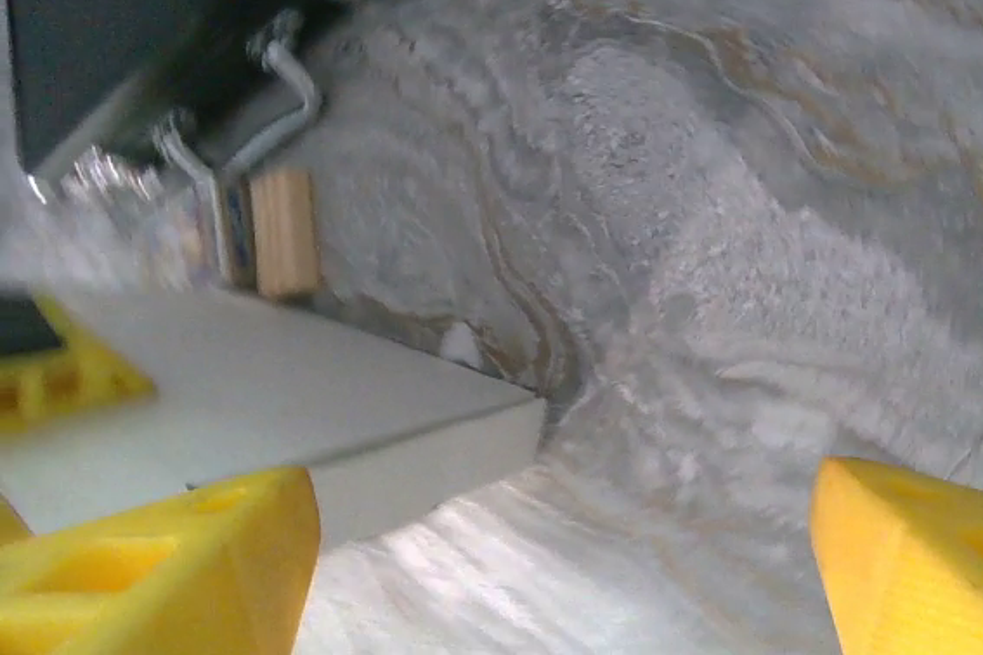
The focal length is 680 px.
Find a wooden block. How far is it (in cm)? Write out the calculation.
Location: (286, 252)
Opposite edges: (282, 168), (290, 296)
Apparent size = √((290 - 282)² + (296 - 168)²) = 128 px
Physical size ≈ 6.3 cm
Depth = focal length × physical size / apparent size = 680 × 6.3 / 128 = 33.5 cm
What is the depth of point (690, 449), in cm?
22.1
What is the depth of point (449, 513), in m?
0.27
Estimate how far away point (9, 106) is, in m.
0.58
